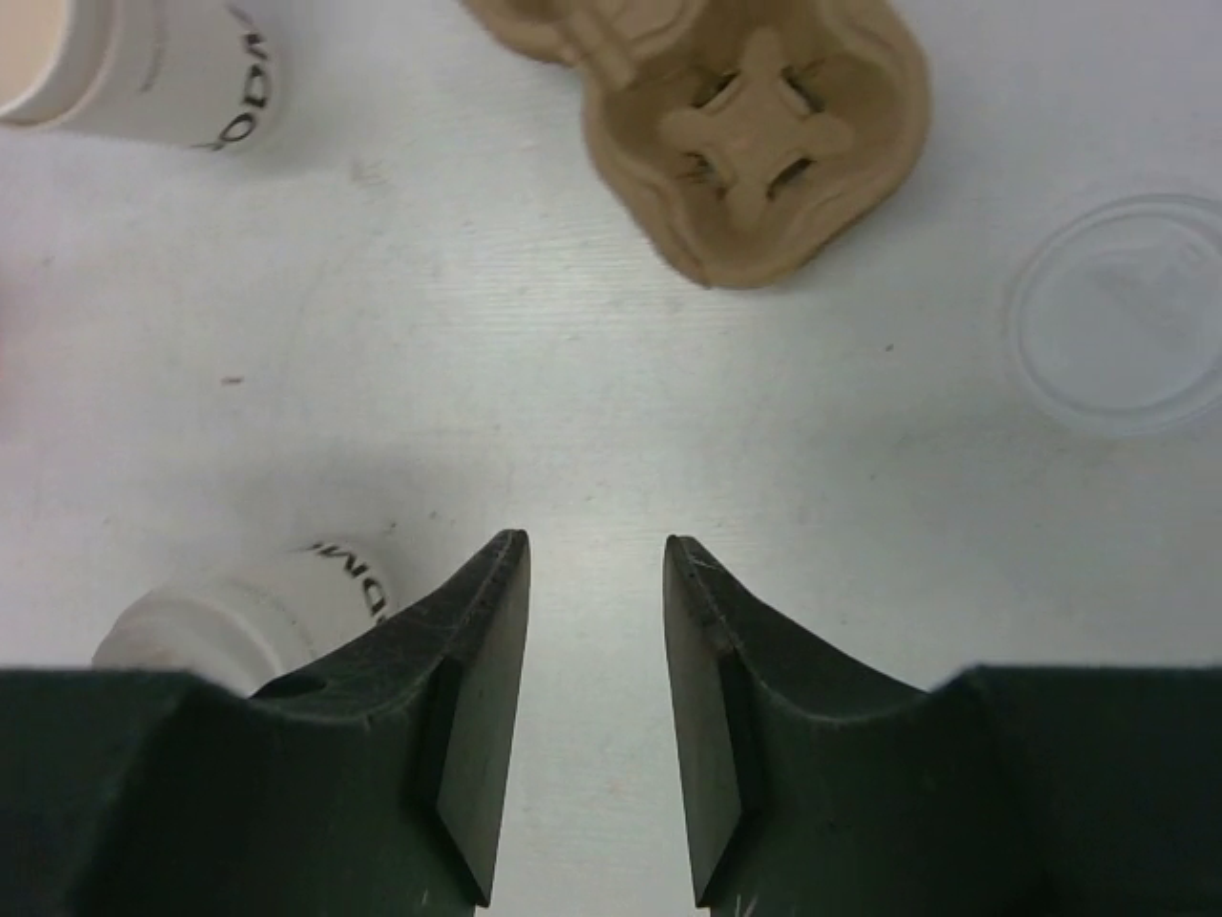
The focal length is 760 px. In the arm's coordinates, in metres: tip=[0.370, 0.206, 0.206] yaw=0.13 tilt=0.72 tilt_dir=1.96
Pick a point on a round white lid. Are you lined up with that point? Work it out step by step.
Round white lid: pixel (1114, 314)
Spot straight below the gripper: (695, 421)
Gap right in the image: about 0.166 m
Gap up in the image: about 0.049 m
Image right, in the arm's axes = (cos(yaw), sin(yaw)) = (cos(0.13), sin(0.13)) = (0.992, 0.130)
Image up, in the arm's axes = (-sin(yaw), cos(yaw)) = (-0.130, 0.992)
Move = gap right * image right + gap up * image up = 0.166 * (0.992, 0.130) + 0.049 * (-0.130, 0.992) = (0.158, 0.070) m
New position = tip + move = (0.370, 0.206) + (0.158, 0.070) = (0.528, 0.276) m
Distance to move = sqrt(0.158^2 + 0.070^2) = 0.173 m
Lined up (within 0.02 m)? 0.173 >= 0.02, so no
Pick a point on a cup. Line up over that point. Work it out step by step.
Cup: pixel (155, 71)
Spot straight below the gripper: (695, 421)
Gap right in the image: about -0.192 m
Gap up in the image: about 0.135 m
Image right, in the arm's axes = (cos(yaw), sin(yaw)) = (cos(0.13), sin(0.13)) = (0.992, 0.130)
Image up, in the arm's axes = (-sin(yaw), cos(yaw)) = (-0.130, 0.992)
Move = gap right * image right + gap up * image up = -0.192 * (0.992, 0.130) + 0.135 * (-0.130, 0.992) = (-0.208, 0.109) m
New position = tip + move = (0.370, 0.206) + (-0.208, 0.109) = (0.162, 0.315) m
Distance to move = sqrt((-0.208)^2 + 0.109^2) = 0.235 m
Already lined up (within 0.02 m)? 0.235 >= 0.02, so no
